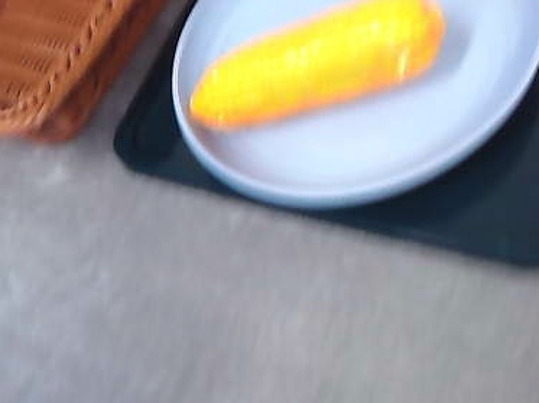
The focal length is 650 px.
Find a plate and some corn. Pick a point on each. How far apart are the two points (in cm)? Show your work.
Plate: at (370, 148), depth ≈ 34.1 cm
Corn: at (364, 46), depth ≈ 31.9 cm
Offset across the image ≈ 4.6 cm
Depth offset = 34.1 - 31.9 = 2.2 cm
Straight-line distance = √(offset across the image² + depth offset²) = √(4.6² + 2.2²) = 5.1 cm
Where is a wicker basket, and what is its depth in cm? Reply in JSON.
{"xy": [13, 52], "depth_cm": 49.5}
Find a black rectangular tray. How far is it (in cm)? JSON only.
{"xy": [518, 204], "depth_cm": 30.7}
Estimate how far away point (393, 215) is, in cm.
32.5
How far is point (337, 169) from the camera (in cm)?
34.3
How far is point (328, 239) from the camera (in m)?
0.34
